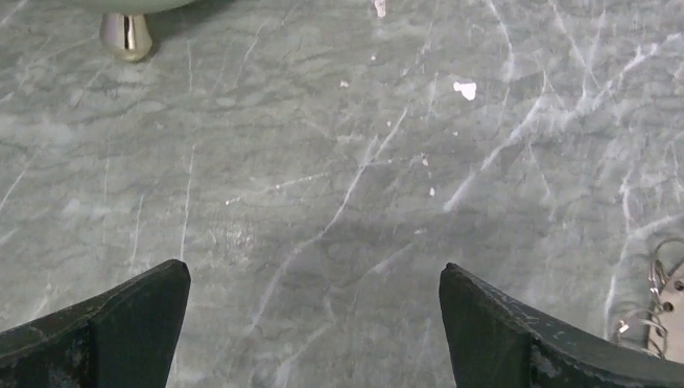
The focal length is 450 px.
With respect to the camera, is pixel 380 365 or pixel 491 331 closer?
pixel 491 331

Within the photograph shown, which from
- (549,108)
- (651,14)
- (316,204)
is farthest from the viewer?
(651,14)

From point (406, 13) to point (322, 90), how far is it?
0.07m

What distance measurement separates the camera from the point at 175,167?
0.728ft

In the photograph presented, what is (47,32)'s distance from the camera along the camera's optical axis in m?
0.26

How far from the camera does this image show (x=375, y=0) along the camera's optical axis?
0.26 m

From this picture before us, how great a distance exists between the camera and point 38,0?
0.881 feet

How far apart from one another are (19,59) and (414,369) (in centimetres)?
26.8

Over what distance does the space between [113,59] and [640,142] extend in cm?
27.9

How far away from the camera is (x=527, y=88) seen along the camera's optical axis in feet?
0.78

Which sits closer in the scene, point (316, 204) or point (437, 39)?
point (316, 204)

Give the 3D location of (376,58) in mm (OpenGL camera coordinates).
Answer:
(18, 73, -247)

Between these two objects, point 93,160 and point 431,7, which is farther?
point 431,7

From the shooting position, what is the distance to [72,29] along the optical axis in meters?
0.26

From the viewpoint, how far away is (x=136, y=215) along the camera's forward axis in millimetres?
212

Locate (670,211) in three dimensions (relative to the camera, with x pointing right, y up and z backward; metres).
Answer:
(0.151, -0.008, -0.209)

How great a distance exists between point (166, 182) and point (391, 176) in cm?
10.9

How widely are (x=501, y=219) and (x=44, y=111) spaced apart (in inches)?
9.47

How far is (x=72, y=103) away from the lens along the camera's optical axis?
0.783ft

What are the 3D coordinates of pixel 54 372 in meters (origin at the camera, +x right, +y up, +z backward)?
(-0.050, -0.031, -0.075)

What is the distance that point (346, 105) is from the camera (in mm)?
235

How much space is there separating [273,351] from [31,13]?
0.24 meters

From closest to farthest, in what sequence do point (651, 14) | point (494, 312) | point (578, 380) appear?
point (578, 380) < point (494, 312) < point (651, 14)
